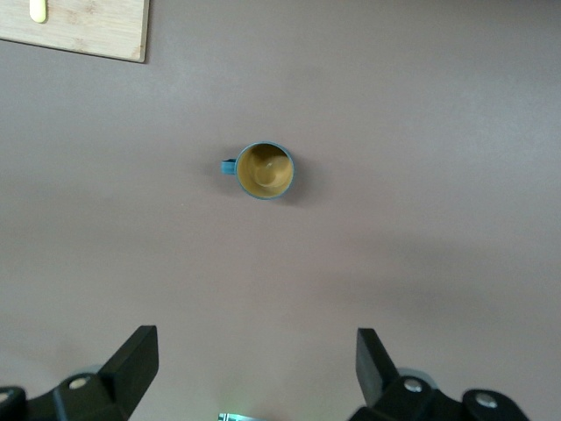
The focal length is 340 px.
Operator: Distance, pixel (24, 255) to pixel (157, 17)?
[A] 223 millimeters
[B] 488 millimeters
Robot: [B]
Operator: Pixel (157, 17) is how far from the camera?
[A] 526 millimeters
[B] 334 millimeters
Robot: [A]
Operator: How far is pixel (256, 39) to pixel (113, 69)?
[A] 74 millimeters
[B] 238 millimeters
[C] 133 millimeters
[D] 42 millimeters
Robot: [B]
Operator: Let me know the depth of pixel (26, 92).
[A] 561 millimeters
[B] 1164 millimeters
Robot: [A]
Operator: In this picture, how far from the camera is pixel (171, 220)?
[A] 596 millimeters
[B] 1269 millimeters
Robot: [A]
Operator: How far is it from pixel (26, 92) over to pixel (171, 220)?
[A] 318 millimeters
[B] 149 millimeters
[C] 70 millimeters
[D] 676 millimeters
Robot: [A]
